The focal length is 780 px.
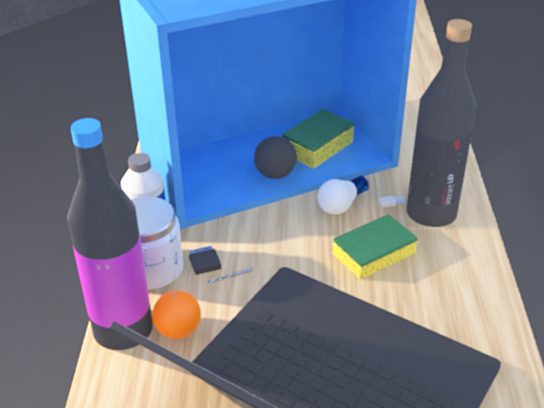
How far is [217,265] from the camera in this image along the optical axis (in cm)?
106.4

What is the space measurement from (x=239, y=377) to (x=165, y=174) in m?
0.346

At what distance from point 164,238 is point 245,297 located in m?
0.134

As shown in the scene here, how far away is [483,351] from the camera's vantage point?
950mm

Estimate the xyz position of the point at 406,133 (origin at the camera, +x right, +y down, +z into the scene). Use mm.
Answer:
(231, -122, 1336)

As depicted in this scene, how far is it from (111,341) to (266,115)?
0.517 m

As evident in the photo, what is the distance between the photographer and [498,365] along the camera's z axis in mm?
918

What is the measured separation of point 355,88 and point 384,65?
115 mm

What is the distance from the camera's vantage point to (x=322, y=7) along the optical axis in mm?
1236

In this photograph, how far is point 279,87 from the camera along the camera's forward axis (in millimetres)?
1290

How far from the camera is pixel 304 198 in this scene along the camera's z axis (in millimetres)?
1194

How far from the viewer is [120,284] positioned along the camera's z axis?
89.3cm

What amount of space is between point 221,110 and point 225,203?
7.16 inches

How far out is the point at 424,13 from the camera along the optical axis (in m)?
1.712

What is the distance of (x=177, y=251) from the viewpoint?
1029mm

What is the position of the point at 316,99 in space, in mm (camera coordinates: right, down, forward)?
(76, -179, 1338)

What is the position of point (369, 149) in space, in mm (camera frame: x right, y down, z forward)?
(160, -90, 1276)

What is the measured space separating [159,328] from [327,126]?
1.559 feet
